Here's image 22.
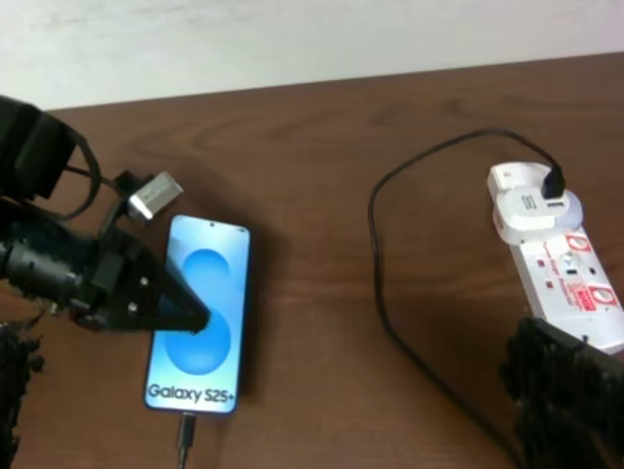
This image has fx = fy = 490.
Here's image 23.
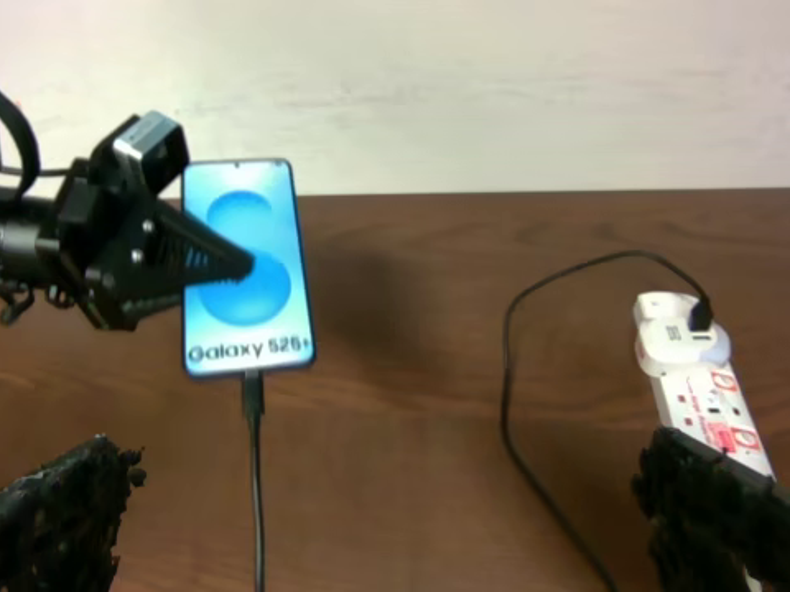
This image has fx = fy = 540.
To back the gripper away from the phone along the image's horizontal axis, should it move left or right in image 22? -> right
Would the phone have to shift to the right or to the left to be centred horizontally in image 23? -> right
